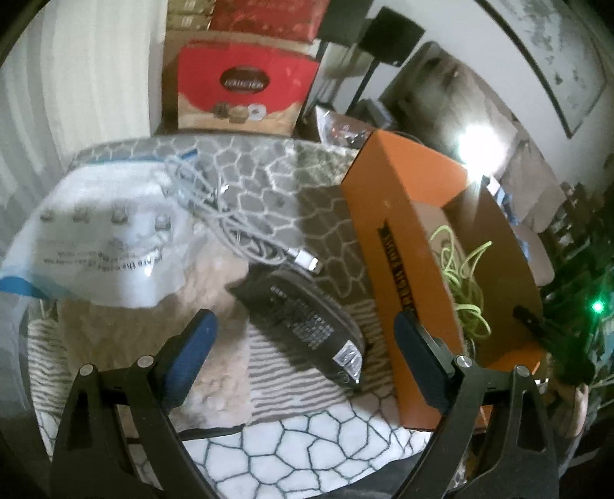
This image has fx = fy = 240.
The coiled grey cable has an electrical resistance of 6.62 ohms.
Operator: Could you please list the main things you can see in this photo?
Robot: There is an orange box with yellow-green cord in it, a black packet, a white plastic bag, a coiled grey cable, a fluffy beige item, a red box and a patterned cloth.
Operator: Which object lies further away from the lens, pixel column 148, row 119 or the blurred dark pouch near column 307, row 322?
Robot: Pixel column 148, row 119, it's more distant.
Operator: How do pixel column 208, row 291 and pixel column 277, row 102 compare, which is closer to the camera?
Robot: Pixel column 208, row 291 is in front.
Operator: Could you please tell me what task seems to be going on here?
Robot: A gripper seems to be about to pick up one of the items on the table, perhaps to put it in the open box.
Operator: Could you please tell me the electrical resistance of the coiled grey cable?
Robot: 6.62 ohms
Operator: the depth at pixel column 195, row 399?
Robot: 4.6 in from the camera.
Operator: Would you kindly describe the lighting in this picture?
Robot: Dim and uneven, with a bright glare at right
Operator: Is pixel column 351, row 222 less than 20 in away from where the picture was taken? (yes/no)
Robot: Yes
